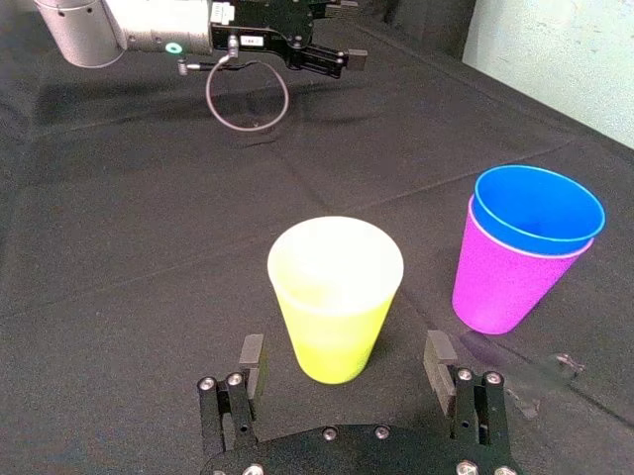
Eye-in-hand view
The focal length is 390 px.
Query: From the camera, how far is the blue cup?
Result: 23.3 cm
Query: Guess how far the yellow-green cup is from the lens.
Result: 20.8 cm
